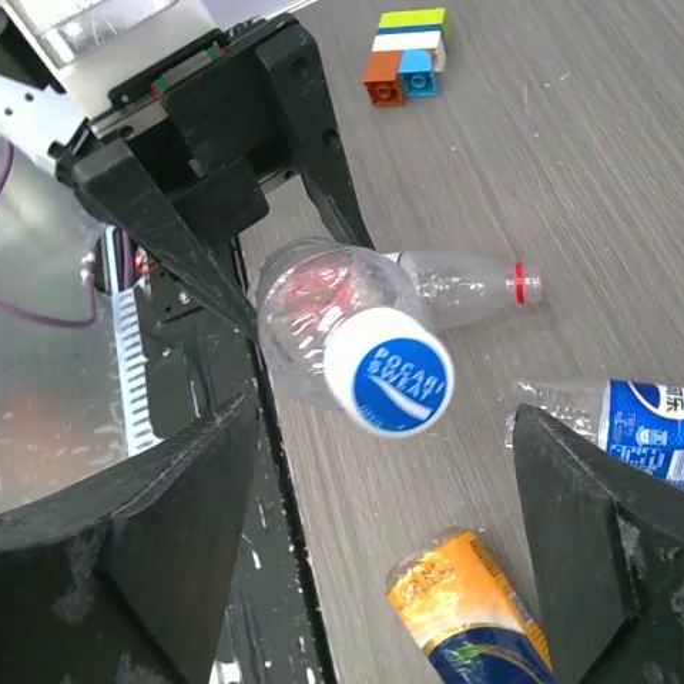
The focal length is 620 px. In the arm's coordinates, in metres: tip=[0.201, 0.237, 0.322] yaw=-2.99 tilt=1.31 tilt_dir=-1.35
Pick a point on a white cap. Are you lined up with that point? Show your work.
White cap: pixel (388, 364)
Where the gripper would land if lowered vertically: (384, 417)
Gap right in the picture ≈ 0.003 m
Gap up in the picture ≈ 0.012 m
Picture right, in the arm's axes = (cos(yaw), sin(yaw)) = (cos(-2.99), sin(-2.99)) = (-0.989, -0.151)
Picture up, in the arm's axes = (-sin(yaw), cos(yaw)) = (0.151, -0.989)
Move = gap right * picture right + gap up * picture up = 0.003 * (-0.989, -0.151) + 0.012 * (0.151, -0.989) = (-0.001, -0.012) m
Goal = tip + move = (0.201, 0.237) + (-0.001, -0.012) = (0.200, 0.225) m
Distance to move = sqrt((-0.001)^2 + (-0.012)^2) = 0.012 m
Lined up (within 0.02 m)? 0.012 < 0.02, so yes
